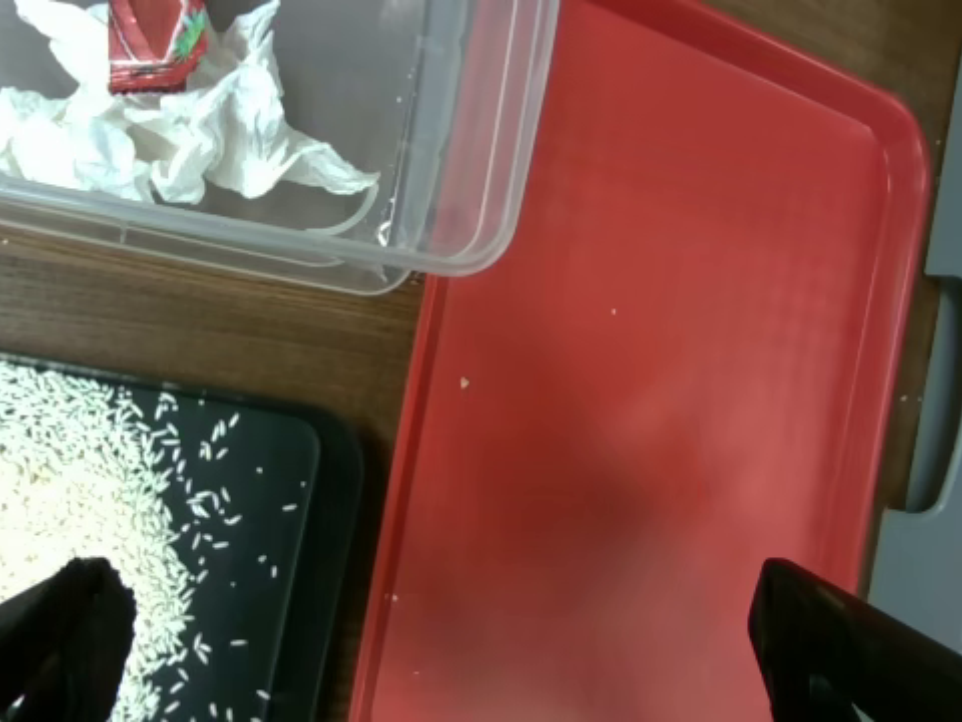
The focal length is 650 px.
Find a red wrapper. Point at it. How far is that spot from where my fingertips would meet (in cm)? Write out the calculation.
Where the fingertips would meet: pixel (436, 593), depth: about 9.5 cm
Red wrapper: pixel (171, 31), depth: about 20.4 cm
Forward = object depth - fingertip depth = 20.4 - 9.5 = 10.9 cm
Right of the fingertips: about -8.5 cm
Down from the fingertips: about -13.9 cm
Total distance = sqrt(forward^2 + right^2 + down^2) = sqrt(10.9^2 + (-8.5)^2 + (-13.9)^2) = 19.6 cm
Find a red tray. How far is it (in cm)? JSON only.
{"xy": [644, 422], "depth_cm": 34.1}
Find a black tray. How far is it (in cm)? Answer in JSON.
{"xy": [291, 442], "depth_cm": 27.7}
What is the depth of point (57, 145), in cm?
19.7
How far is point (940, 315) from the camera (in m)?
0.413
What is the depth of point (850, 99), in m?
0.367
